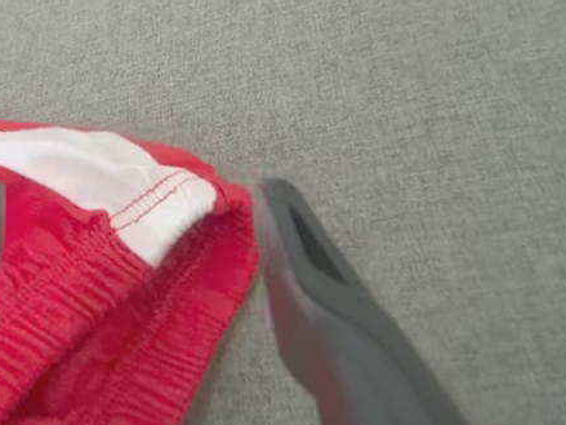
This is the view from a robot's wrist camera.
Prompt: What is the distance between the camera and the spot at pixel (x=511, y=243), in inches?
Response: approx. 5.7 inches

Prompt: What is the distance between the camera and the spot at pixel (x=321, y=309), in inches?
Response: approx. 3.3 inches

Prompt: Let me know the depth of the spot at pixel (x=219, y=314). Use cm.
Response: approx. 14.8 centimeters

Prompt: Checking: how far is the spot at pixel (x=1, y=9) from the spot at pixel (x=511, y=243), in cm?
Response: approx. 20.7 centimeters

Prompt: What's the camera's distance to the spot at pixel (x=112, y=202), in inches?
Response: approx. 5.6 inches

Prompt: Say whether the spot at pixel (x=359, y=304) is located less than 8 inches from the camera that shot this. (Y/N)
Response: Y

